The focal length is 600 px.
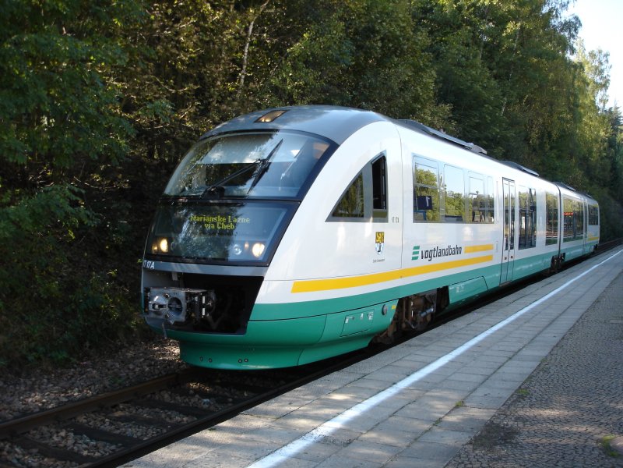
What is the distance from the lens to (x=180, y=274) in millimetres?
6867

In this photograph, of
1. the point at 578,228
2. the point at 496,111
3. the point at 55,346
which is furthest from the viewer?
the point at 496,111

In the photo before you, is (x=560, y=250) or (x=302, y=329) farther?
(x=560, y=250)

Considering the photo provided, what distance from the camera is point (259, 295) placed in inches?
242

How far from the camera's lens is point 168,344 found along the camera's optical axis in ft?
30.1

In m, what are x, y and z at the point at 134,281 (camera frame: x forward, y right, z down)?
(10.77, -3.16, 0.85)

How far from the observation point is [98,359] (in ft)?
27.5

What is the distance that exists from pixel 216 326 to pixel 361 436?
258cm

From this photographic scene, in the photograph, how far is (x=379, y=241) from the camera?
7.53 m

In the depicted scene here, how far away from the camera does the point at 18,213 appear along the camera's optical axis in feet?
22.2

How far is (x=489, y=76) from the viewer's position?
33688 mm

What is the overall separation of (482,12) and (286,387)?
34.5m

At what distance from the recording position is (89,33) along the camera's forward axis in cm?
789

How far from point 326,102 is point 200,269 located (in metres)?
9.87

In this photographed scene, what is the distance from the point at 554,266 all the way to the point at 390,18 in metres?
10.2

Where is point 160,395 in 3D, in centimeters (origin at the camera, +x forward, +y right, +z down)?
(664, -167, 178)

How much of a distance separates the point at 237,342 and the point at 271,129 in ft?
8.58

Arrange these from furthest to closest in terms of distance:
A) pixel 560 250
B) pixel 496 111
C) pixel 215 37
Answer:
pixel 496 111
pixel 560 250
pixel 215 37

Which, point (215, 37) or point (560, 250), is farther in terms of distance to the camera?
point (560, 250)

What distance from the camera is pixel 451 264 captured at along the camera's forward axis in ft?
33.2

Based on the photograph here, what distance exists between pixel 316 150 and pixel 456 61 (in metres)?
26.1

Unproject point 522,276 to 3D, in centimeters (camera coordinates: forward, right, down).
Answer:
(1542, 538, 108)

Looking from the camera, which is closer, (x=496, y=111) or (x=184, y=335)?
(x=184, y=335)
